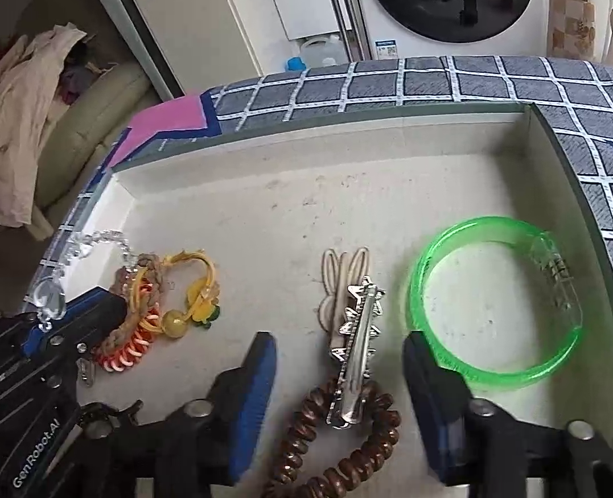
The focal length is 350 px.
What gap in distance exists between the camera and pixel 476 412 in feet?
0.218

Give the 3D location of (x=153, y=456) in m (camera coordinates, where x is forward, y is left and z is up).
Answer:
(0.063, 0.035, -0.046)

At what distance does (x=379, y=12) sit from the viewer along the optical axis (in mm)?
869

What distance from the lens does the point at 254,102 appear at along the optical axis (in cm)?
28.5

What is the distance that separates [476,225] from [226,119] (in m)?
0.230

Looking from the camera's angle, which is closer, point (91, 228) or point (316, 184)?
point (316, 184)

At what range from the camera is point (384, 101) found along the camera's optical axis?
0.232m

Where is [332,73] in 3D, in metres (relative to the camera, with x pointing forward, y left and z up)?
(0.276, -0.020, 0.152)

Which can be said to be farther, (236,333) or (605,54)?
(605,54)

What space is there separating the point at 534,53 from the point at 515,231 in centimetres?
113.4

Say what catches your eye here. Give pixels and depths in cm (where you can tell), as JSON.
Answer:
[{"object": "silver star hair clip", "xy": [359, 344], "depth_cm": 12.7}, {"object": "brown coil hair tie", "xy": [325, 457]}, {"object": "green bangle", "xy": [496, 298]}, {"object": "orange coil tie", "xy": [131, 355]}, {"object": "beige bow clip", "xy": [342, 275], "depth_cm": 15.8}]

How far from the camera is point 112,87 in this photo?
80.2 cm

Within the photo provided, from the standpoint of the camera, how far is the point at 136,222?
0.238 m

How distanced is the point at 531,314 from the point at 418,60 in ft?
0.764

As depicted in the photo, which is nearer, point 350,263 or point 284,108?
point 350,263

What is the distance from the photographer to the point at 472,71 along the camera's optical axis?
23.0 cm

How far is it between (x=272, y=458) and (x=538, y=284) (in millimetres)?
132

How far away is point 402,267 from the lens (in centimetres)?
15.2
